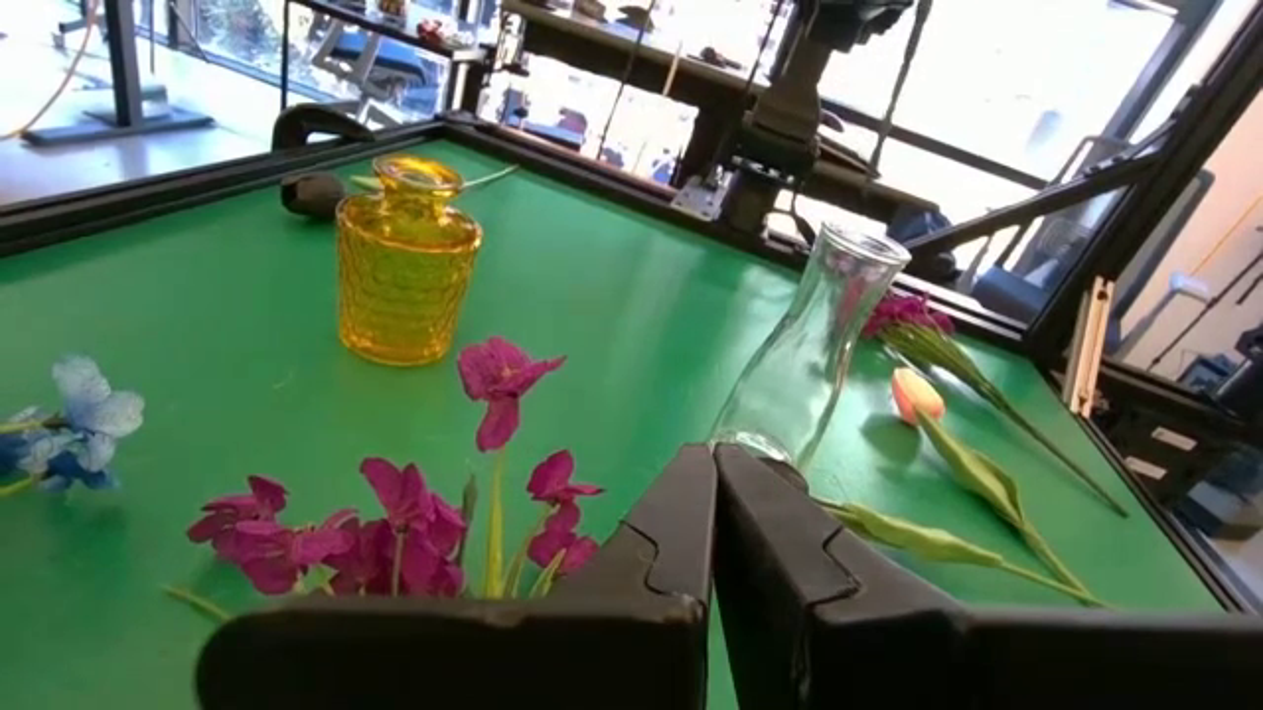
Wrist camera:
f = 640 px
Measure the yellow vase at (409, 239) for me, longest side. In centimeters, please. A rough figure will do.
11 centimeters
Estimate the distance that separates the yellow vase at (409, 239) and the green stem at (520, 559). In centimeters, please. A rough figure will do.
17 centimeters
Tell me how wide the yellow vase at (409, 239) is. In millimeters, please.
68 millimeters
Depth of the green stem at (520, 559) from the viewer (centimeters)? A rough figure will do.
25 centimeters
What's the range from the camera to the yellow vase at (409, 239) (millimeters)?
324 millimeters
